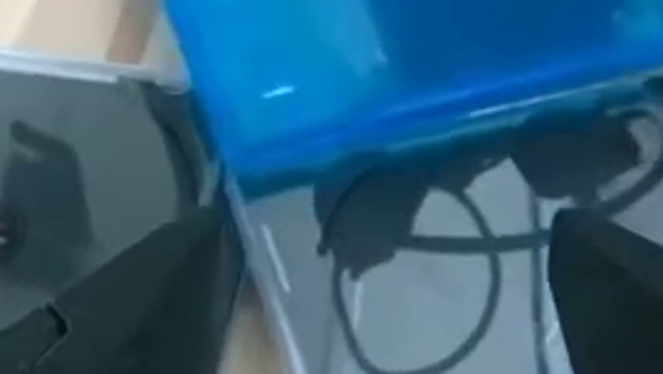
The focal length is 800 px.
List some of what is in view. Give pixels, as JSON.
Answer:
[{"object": "clear case", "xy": [513, 305]}]

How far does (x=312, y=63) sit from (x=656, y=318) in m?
0.151

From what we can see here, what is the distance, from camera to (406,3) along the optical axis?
23.5 centimetres

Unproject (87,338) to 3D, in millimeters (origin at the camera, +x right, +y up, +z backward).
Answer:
(-21, -13, -71)

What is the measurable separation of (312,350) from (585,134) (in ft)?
0.333

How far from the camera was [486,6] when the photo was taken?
0.236 m

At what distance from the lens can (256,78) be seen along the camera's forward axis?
0.216 m

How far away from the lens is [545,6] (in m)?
0.238

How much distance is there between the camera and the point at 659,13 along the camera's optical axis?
0.237 metres

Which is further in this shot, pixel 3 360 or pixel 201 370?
pixel 201 370

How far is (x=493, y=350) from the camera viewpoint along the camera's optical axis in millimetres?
201

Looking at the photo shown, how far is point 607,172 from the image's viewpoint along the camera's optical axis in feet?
0.751

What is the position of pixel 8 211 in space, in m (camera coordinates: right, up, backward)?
(-0.086, -0.006, -0.214)

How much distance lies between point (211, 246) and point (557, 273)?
4.5 centimetres

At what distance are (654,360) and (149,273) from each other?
2.03 inches

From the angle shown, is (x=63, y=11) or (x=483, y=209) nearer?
(x=483, y=209)

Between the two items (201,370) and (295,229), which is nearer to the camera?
(201,370)

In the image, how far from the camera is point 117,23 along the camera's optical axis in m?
0.260
